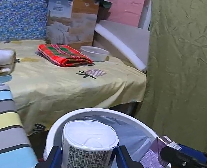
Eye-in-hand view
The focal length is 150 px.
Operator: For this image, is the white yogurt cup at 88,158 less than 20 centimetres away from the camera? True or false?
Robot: true
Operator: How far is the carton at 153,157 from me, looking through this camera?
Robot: Somewhere near 16.7 centimetres.
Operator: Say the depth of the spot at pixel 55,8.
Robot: Looks like 115.6 centimetres.
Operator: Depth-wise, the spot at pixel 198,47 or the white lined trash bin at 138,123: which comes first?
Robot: Looks like the white lined trash bin at 138,123.
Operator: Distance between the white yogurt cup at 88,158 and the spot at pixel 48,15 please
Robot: Close to 145.1 centimetres.
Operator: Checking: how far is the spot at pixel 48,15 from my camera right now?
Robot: The spot at pixel 48,15 sits about 124.6 centimetres away.
